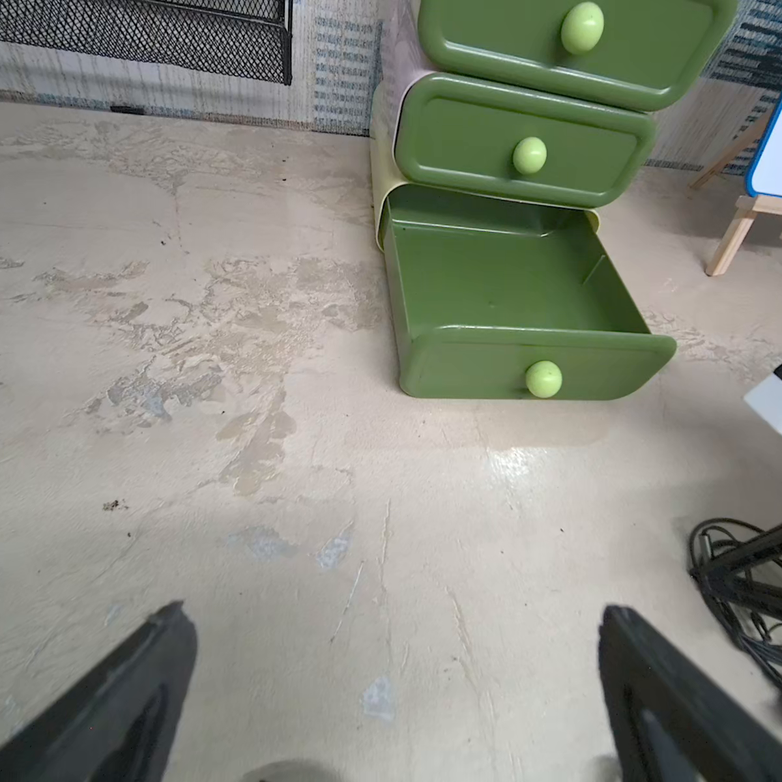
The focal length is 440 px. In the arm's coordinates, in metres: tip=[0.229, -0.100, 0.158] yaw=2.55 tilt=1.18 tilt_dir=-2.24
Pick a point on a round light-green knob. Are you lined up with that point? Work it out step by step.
Round light-green knob: pixel (575, 28)
Where the gripper would land if it went straight down: (338, 706)
Gap right in the image: about 0.093 m
Gap up in the image: about 0.290 m
Image right, in the arm's axes = (cos(yaw), sin(yaw)) = (cos(2.55), sin(2.55)) = (-0.830, 0.558)
Image up, in the arm's axes = (-sin(yaw), cos(yaw)) = (-0.558, -0.830)
Move = gap right * image right + gap up * image up = 0.093 * (-0.830, 0.558) + 0.290 * (-0.558, -0.830) = (-0.239, -0.189) m
Goal = tip + move = (0.229, -0.100) + (-0.239, -0.189) = (-0.010, -0.289) m
Distance to move = sqrt((-0.239)^2 + (-0.189)^2) = 0.305 m
Lined up (within 0.02 m)? 0.305 >= 0.02, so no
